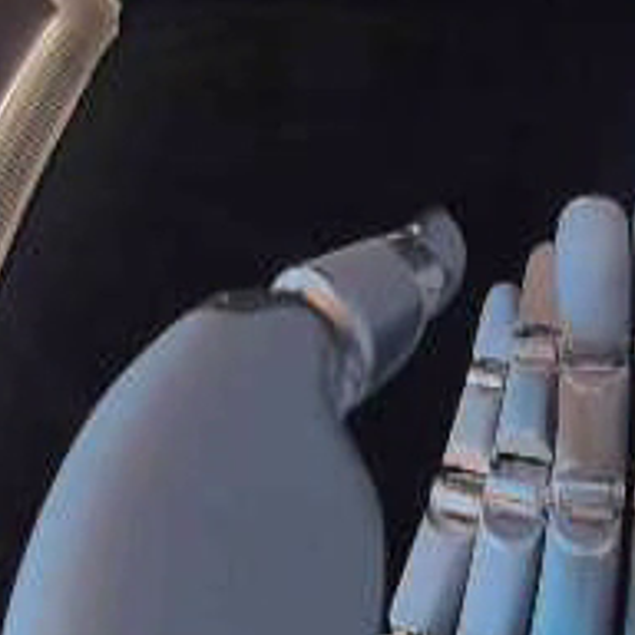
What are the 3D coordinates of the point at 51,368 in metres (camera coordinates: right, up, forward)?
(-0.641, -0.082, 0.977)

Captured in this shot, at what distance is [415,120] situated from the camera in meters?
0.834

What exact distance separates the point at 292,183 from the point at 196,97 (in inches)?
16.85

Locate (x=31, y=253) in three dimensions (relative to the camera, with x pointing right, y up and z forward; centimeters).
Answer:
(-83.0, 16.7, 116.7)

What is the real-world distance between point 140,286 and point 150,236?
0.332 ft

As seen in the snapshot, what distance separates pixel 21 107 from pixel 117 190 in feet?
1.882

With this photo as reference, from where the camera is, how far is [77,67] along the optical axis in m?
1.433

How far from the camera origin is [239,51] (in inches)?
44.03

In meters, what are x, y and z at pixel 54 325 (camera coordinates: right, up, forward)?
(-0.656, -0.002, 1.022)

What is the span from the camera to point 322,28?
1028mm

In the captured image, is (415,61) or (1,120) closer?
(415,61)

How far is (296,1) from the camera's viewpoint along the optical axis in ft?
3.638

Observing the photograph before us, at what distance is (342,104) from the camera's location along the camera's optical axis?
3.007ft

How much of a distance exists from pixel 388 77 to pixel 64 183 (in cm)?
95.9

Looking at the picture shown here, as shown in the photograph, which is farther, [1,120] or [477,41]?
[1,120]

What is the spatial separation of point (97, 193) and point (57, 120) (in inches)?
18.12

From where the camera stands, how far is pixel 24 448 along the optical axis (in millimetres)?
934

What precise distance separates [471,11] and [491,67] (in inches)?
6.17

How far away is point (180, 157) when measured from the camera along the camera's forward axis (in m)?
1.052

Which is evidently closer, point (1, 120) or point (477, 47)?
point (477, 47)

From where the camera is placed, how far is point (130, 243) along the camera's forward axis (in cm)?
101.1
